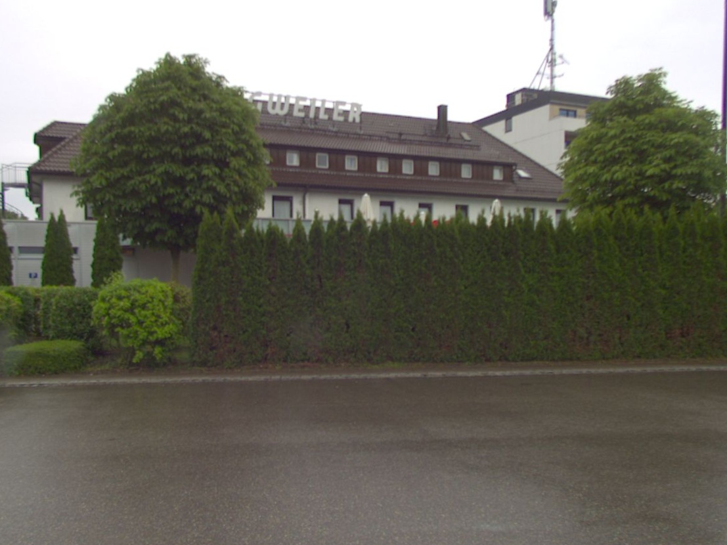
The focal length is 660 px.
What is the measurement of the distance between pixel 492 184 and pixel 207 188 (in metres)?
29.1

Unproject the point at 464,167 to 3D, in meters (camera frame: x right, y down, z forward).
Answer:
(6.11, -6.25, 41.36)

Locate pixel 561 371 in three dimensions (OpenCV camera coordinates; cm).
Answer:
(354, 176, 1221)

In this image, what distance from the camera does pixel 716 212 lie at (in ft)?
46.4

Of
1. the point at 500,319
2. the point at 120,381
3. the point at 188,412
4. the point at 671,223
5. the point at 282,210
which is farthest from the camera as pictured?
the point at 282,210

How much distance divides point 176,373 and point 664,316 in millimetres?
9787

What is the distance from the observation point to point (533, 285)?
13.5m

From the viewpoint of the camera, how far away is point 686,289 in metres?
13.8

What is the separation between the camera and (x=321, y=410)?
12635 millimetres

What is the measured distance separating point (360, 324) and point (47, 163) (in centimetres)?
2319

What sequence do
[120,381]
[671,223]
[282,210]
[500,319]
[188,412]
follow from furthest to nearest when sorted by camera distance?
1. [282,210]
2. [671,223]
3. [500,319]
4. [188,412]
5. [120,381]

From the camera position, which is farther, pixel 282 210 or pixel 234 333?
pixel 282 210

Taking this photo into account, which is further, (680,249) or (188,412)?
(680,249)

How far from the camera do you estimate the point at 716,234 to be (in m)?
14.1

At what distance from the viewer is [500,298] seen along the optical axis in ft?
43.7

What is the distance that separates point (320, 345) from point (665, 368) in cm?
633

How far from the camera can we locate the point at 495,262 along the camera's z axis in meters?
13.4

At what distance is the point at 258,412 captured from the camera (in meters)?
12.4

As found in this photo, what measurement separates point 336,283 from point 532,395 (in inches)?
175

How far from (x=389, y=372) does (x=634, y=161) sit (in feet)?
26.7

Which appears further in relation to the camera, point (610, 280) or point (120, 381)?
point (610, 280)

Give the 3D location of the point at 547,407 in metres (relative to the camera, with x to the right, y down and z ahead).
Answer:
(3.61, 2.61, 13.32)

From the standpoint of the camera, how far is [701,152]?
1639 centimetres
